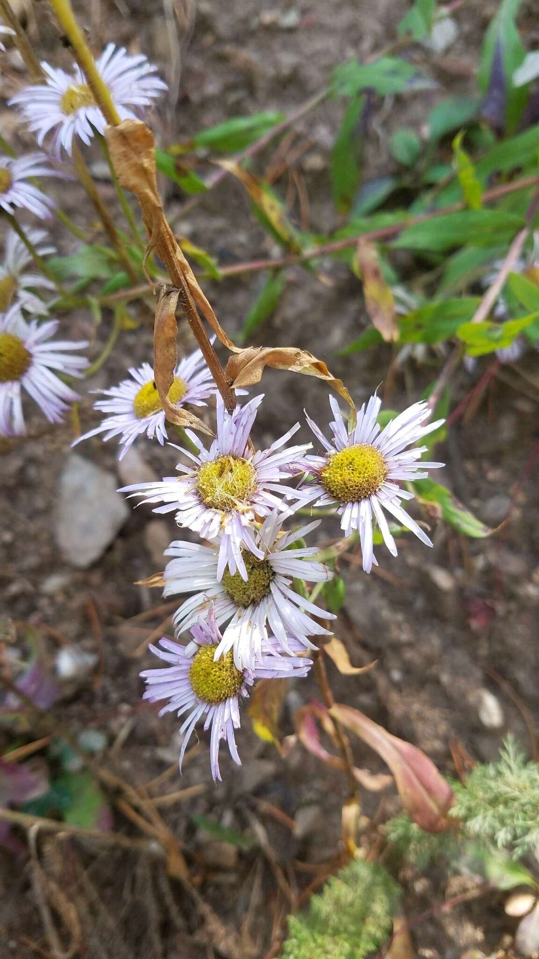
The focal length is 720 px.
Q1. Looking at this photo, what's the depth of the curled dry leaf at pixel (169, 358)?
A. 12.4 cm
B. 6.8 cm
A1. A

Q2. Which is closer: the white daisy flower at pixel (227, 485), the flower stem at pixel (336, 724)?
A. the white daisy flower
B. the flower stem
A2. A

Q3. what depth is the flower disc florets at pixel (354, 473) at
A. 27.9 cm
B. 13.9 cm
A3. B

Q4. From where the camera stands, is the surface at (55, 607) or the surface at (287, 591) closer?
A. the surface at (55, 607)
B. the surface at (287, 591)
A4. B

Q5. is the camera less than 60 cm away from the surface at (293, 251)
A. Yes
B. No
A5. A

